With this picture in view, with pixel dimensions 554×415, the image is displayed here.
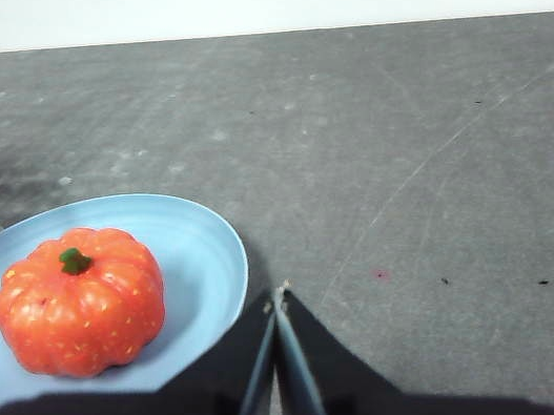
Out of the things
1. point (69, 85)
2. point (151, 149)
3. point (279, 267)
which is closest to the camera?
point (279, 267)

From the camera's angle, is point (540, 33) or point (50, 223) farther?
point (540, 33)

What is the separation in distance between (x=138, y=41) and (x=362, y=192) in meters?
0.577

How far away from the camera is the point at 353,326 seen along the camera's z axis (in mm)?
261

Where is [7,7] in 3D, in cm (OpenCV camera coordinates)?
(-44.8, -33.3, 79.3)

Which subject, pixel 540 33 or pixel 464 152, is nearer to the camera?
pixel 464 152

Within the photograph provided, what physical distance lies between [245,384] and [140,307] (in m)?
0.168

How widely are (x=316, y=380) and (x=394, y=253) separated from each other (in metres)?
0.233

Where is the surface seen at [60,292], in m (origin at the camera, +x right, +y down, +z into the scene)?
(-0.102, 0.040, 0.224)

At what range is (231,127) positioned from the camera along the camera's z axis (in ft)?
1.581

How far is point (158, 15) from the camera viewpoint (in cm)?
76.0

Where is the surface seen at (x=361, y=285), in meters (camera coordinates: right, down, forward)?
(0.051, 0.047, 0.286)

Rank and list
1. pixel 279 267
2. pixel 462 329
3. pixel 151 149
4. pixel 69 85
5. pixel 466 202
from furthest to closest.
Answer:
pixel 69 85 → pixel 151 149 → pixel 466 202 → pixel 279 267 → pixel 462 329

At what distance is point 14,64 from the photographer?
0.761 meters

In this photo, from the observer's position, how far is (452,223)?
321 mm

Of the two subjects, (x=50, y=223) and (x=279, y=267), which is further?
(x=50, y=223)

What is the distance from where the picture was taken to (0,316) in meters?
0.228

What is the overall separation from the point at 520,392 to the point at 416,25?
581 millimetres

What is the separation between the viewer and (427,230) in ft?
1.045

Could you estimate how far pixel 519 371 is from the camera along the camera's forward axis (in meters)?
0.228

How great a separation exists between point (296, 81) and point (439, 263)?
0.335m

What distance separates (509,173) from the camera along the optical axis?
14.14 inches

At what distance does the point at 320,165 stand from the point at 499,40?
348 millimetres
